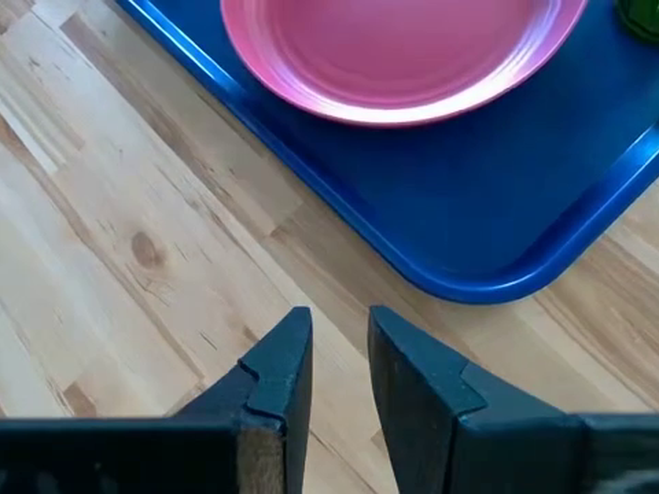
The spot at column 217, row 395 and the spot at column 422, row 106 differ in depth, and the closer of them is the spot at column 217, row 395.
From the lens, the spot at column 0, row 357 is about 12.6 inches away.
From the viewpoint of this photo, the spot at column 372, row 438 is 11.0 inches away.
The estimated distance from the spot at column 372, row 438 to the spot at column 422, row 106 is 8.6 inches.
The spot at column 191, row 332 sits 12.1 inches from the camera.
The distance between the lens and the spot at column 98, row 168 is 13.6 inches.
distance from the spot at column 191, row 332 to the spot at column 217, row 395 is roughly 10.3 inches
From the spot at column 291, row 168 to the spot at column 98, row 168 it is 6.4 inches.
